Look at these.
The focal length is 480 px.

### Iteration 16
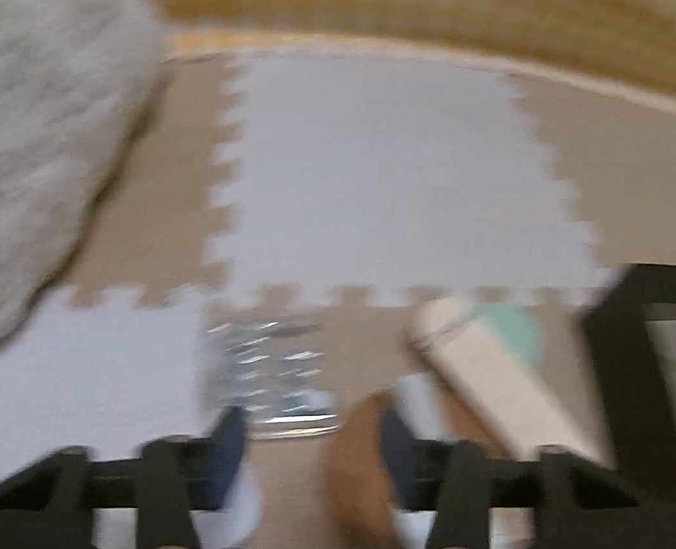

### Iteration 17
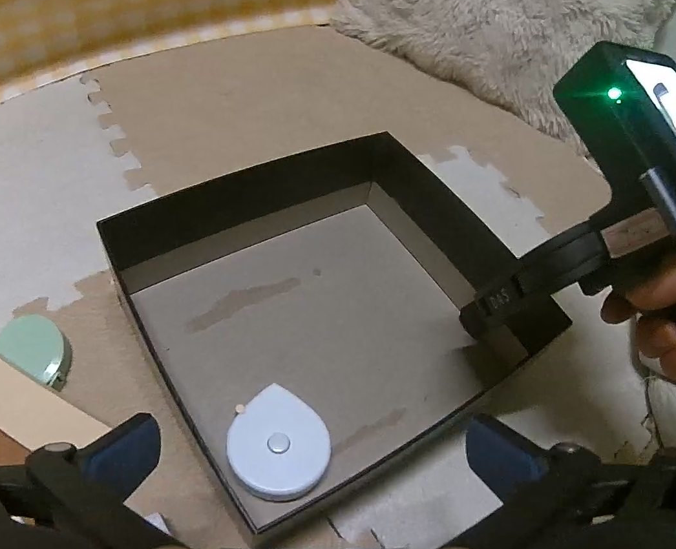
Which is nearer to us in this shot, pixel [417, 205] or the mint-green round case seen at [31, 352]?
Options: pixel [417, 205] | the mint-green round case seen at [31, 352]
the mint-green round case seen at [31, 352]
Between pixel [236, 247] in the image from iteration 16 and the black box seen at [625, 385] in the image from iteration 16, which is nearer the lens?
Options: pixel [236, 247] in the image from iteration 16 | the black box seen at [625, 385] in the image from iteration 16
the black box seen at [625, 385] in the image from iteration 16
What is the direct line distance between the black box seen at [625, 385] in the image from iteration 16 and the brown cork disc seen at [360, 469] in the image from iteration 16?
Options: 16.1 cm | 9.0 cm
16.1 cm
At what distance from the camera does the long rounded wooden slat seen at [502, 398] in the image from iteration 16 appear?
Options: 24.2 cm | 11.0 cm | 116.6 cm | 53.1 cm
24.2 cm
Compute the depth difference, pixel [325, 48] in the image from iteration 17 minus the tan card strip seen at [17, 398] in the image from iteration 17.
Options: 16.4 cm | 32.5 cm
32.5 cm
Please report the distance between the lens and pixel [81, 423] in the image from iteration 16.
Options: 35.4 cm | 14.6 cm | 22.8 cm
22.8 cm
